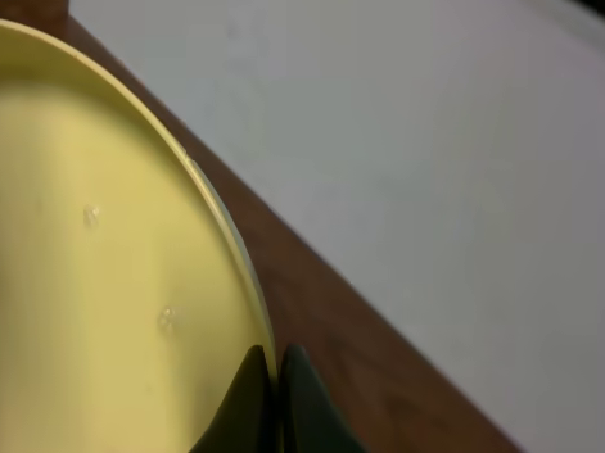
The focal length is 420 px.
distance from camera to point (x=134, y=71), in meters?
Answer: about 0.648 meters
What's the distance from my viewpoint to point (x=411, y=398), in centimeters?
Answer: about 49.6 centimeters
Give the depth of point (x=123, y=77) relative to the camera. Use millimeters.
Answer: about 656 millimeters
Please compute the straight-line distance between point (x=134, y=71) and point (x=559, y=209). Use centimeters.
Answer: about 61.2 centimeters
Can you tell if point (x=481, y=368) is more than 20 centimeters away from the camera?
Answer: yes
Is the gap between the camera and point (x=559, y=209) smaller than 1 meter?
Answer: yes
